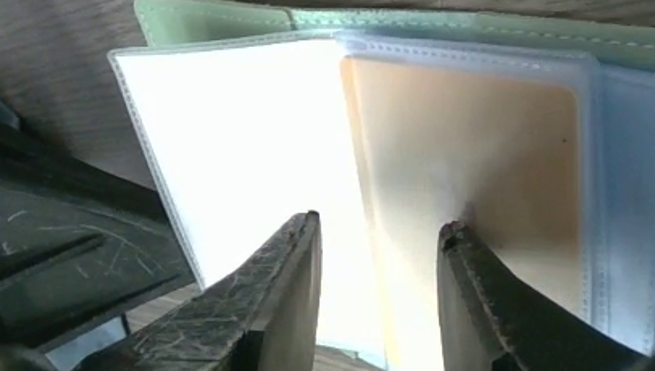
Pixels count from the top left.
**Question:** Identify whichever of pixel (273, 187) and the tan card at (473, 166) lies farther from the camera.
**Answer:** pixel (273, 187)

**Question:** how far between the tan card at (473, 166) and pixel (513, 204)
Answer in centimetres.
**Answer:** 1.1

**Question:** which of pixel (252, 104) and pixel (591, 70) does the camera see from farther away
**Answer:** pixel (252, 104)

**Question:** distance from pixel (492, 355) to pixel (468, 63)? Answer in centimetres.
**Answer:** 7.1

